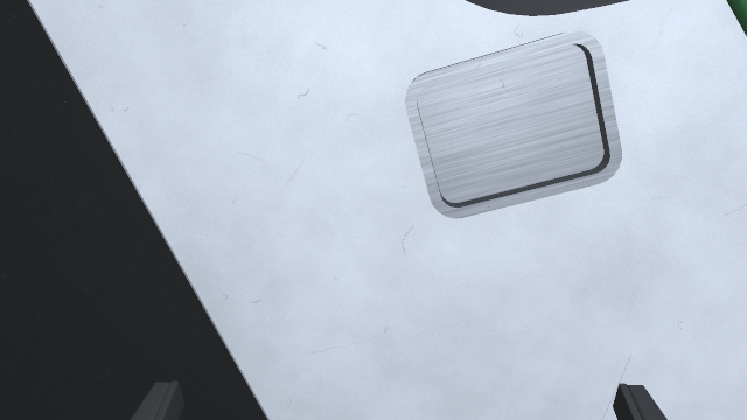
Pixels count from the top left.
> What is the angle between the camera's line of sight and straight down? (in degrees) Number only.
15
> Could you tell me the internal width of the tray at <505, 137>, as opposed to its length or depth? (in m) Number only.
0.050
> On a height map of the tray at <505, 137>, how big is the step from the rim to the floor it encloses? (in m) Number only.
0.008
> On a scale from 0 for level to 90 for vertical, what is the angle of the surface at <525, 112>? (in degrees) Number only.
0
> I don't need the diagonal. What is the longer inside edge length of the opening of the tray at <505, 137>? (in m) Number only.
0.066
